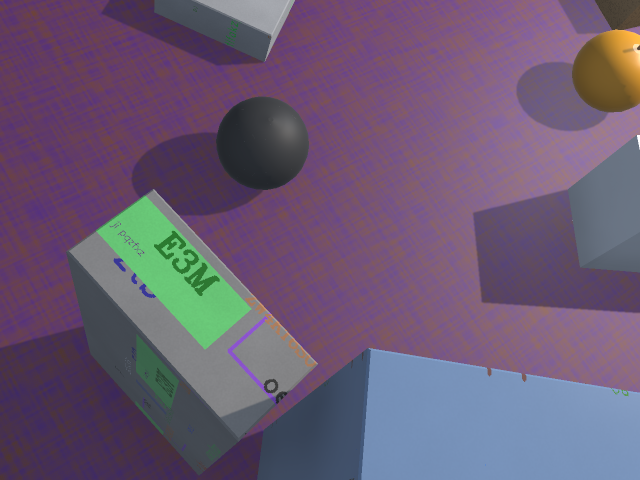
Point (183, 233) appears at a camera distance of 26.2 centimeters.
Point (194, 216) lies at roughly 44.0 centimeters from the camera.
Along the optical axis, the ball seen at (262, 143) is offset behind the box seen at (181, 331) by 16.1 centimeters.
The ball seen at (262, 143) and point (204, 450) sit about 17.8 centimeters from each other.
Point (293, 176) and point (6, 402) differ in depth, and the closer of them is point (6, 402).
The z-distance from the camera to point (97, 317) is 29.2 centimeters.
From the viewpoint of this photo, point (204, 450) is 31.0 centimeters away.
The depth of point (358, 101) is 50.1 centimeters.
